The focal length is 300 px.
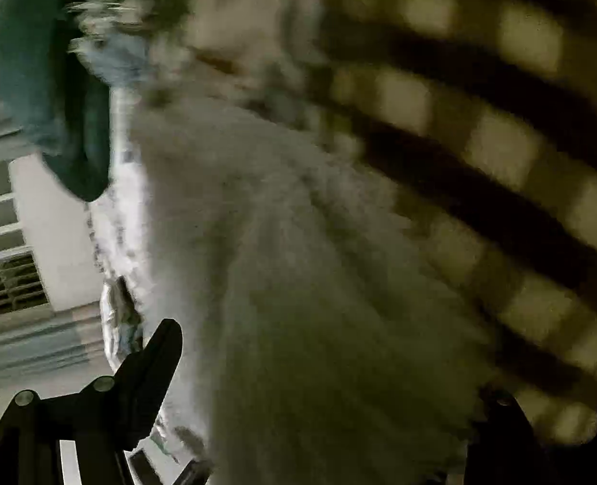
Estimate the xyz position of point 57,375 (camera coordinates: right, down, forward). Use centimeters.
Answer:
(-196.8, 113.4, 164.1)

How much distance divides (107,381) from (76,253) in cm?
213.3

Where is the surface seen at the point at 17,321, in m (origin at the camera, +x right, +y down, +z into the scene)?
(-2.320, 0.677, 1.528)

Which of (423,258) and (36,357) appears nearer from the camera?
(423,258)

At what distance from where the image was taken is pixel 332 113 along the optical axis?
3.72 inches

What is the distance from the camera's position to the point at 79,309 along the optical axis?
1.82m

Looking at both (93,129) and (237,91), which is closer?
(237,91)

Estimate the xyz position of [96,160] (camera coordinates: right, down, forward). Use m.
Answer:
(-0.439, -0.186, 0.517)

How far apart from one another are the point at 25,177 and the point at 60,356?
142.2cm

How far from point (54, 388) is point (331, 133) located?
2.91m

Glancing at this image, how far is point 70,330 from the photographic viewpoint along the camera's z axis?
5.461 feet

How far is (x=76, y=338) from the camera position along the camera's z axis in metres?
1.69

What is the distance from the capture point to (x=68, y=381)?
1.73 metres

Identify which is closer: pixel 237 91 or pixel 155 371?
pixel 155 371

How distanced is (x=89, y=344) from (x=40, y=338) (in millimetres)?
431

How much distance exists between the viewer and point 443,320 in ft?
0.24

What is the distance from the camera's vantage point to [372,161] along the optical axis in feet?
0.29

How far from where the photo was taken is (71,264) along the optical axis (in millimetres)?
1613

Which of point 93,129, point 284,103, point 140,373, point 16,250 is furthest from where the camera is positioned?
point 16,250

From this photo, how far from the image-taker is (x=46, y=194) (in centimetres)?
129.1

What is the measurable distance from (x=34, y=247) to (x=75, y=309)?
67.2 centimetres

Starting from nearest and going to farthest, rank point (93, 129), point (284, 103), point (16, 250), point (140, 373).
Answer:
1. point (140, 373)
2. point (284, 103)
3. point (93, 129)
4. point (16, 250)

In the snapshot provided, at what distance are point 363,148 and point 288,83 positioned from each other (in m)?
0.04
